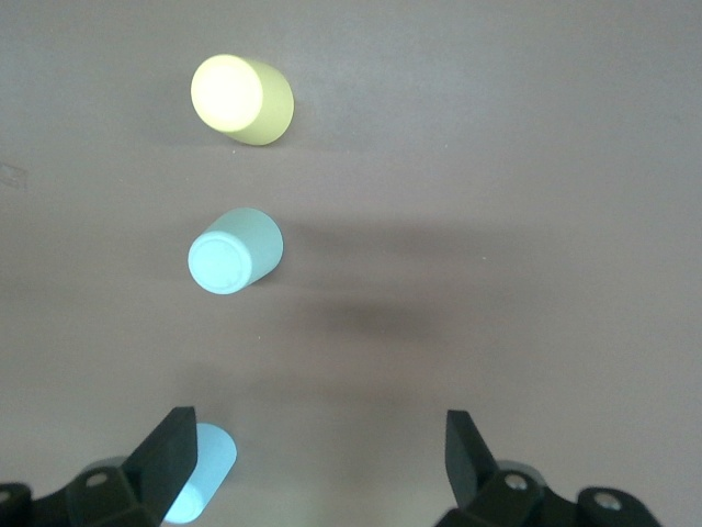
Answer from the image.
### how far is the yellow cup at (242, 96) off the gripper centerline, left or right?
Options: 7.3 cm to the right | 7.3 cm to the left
7.3 cm to the left

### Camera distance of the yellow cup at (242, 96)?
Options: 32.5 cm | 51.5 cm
32.5 cm

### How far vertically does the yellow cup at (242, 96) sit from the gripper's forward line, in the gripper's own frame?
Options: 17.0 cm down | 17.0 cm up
17.0 cm up

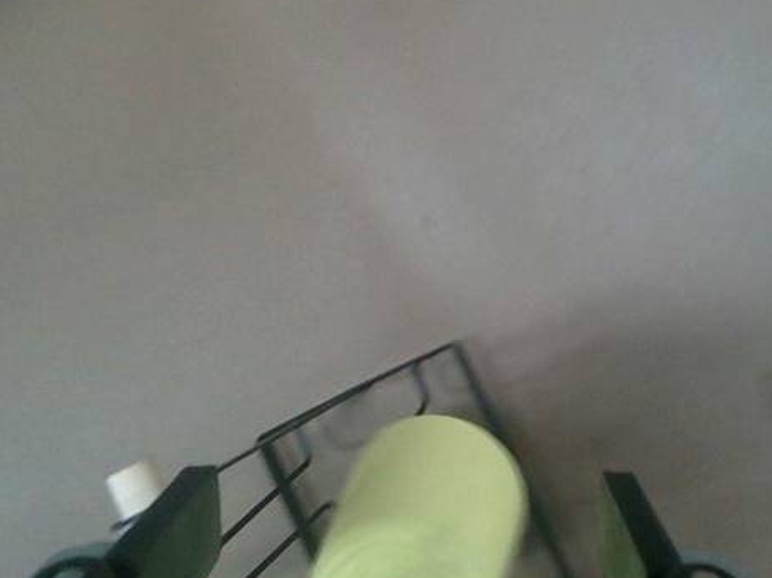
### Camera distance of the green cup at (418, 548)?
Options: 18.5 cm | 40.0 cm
18.5 cm

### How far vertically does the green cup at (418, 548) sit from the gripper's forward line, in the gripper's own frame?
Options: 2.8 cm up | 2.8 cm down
2.8 cm down

